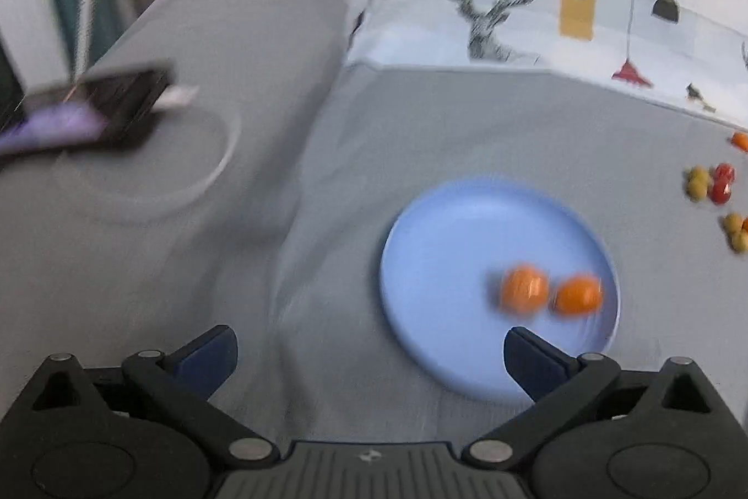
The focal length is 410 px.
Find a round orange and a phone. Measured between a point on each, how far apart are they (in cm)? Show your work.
Round orange: at (524, 286), depth ~ 28.6 cm
Phone: at (98, 112), depth ~ 19.3 cm
Difference in the image plane ~ 29.3 cm
Depth difference = 28.6 - 19.3 = 9.3 cm
Distance = sqrt(difference in the image plane**2 + depth difference**2) = sqrt(29.3**2 + 9.3**2) = 30.7 cm
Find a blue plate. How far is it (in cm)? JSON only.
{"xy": [450, 247], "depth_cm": 34.0}
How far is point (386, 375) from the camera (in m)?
0.28
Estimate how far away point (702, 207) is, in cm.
37.7
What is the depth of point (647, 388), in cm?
7.2
